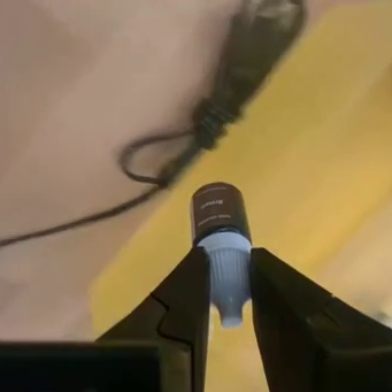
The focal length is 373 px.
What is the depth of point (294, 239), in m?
0.288
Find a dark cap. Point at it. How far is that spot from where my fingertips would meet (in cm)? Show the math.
Where the fingertips would meet: pixel (221, 270), depth: about 10.9 cm
Dark cap: pixel (219, 209), depth: about 11.1 cm
Ahead = object depth - fingertip depth = 11.1 - 10.9 = 0.2 cm
Right of the fingertips: about -0.1 cm
Down from the fingertips: about -1.8 cm
Distance = sqrt(ahead^2 + right^2 + down^2) = sqrt(0.2^2 + (-0.1)^2 + (-1.8)^2) = 1.8 cm
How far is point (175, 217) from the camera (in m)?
0.234
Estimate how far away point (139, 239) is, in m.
0.232
